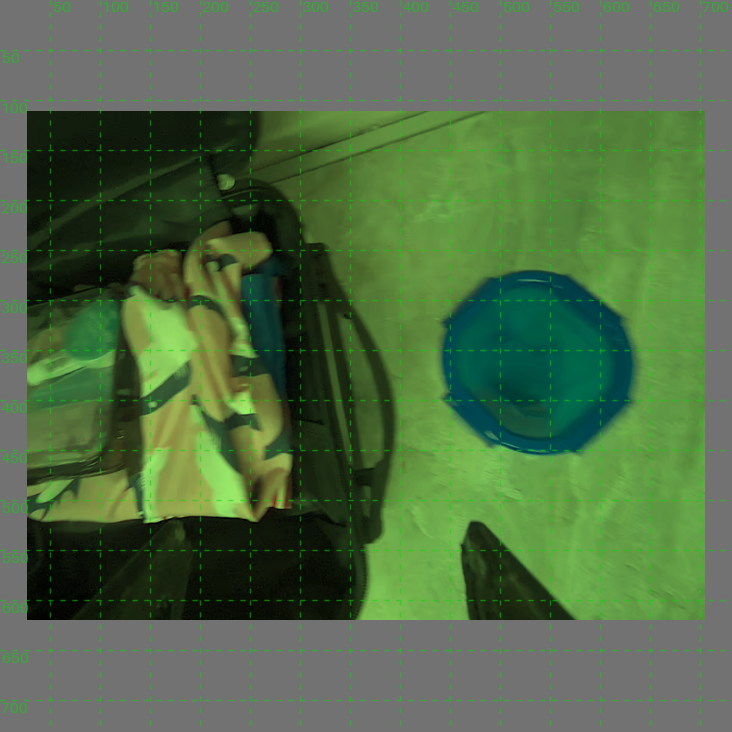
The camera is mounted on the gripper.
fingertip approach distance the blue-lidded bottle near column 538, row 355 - 11.0 centimeters
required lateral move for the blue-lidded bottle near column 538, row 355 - right
